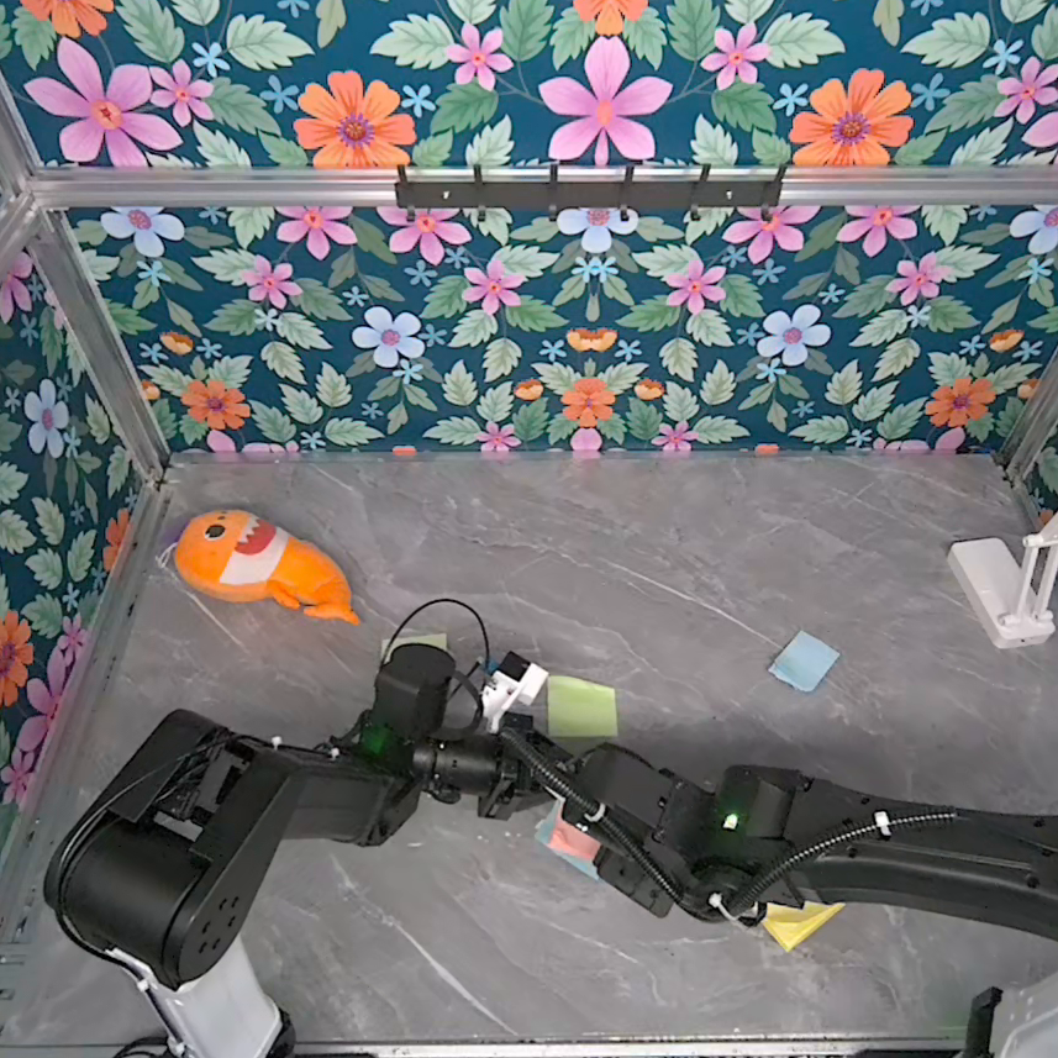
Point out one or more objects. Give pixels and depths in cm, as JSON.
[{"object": "orange clownfish plush toy", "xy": [240, 556], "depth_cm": 101.7}, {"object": "white phone stand", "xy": [1025, 614], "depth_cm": 102.8}, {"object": "black hook rail", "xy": [479, 194], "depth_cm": 94.0}]
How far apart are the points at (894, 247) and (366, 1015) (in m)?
0.967
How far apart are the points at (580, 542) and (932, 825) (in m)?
0.677
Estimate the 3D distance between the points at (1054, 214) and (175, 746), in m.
1.028
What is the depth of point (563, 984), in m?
0.817
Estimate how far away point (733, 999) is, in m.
0.808
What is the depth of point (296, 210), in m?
0.986
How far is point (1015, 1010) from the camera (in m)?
0.630
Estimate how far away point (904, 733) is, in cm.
97.3
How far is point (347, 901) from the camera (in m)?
0.866
